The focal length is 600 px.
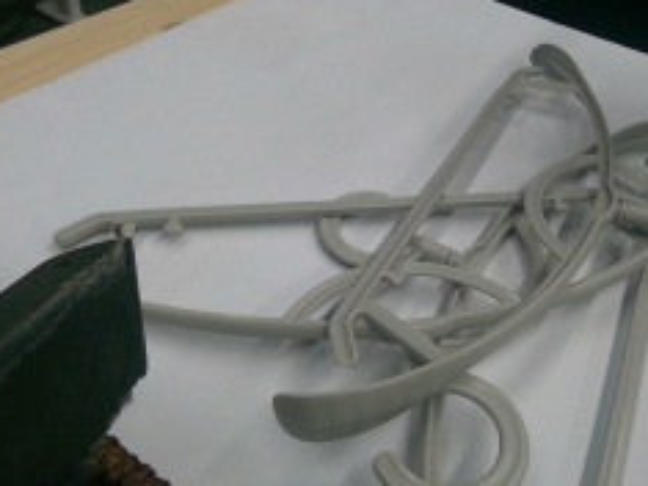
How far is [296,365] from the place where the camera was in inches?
11.50

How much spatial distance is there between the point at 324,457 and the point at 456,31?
444 millimetres

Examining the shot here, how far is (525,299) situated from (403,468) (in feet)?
0.386

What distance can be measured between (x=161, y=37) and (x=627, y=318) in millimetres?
420

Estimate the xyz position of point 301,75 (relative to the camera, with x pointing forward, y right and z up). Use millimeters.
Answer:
(484, -17, 135)

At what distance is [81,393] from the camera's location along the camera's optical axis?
0.076 metres

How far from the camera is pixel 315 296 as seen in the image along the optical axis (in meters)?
0.320

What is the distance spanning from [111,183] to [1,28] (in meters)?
1.889

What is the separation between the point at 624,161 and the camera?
433 millimetres

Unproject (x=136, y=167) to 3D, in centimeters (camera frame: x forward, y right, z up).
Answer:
(38.8, -11.7, 4.8)

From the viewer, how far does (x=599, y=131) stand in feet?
1.420

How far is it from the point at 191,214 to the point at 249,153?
7.3 cm

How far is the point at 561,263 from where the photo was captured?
0.333 meters

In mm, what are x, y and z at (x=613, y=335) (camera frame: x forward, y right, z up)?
(315, 158, -51)

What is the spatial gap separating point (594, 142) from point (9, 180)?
40.0cm

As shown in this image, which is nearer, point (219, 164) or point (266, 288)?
point (266, 288)

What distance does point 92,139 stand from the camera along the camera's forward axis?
40.7 cm

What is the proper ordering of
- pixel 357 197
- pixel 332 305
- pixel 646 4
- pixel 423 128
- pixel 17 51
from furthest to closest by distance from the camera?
pixel 646 4 → pixel 17 51 → pixel 423 128 → pixel 357 197 → pixel 332 305

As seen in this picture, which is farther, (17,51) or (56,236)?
(17,51)

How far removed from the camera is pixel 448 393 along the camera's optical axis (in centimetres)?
27.0

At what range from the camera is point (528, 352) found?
305 mm

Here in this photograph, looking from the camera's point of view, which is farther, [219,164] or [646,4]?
[646,4]

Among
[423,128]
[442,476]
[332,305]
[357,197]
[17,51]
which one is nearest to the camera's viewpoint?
[442,476]
